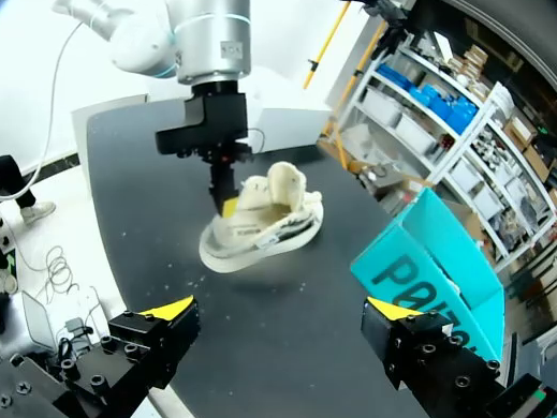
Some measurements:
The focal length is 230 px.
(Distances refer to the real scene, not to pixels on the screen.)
the spot at pixel (230, 151) distance from the spot at pixel (413, 274): 350 mm
camera depth of the spot at pixel (180, 285): 304 mm
the spot at pixel (413, 274) vs the spot at pixel (177, 371) depth delta: 111 mm
distance from camera to the spot at pixel (160, 280): 296 mm
camera range to the spot at pixel (230, 151): 271 mm
true distance the spot at pixel (160, 280) to the spot at pixel (314, 416): 311 mm
